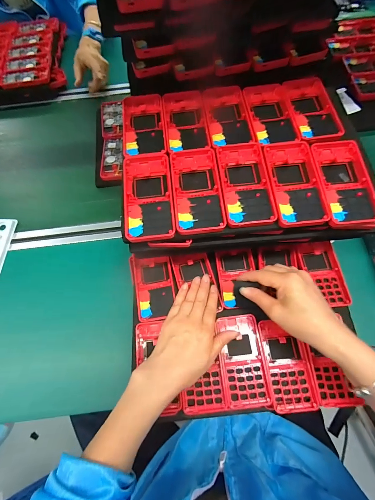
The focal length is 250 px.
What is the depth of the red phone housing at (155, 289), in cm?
40.9
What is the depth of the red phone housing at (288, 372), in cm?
35.8
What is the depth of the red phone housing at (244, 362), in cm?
36.8
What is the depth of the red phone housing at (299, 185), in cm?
32.9
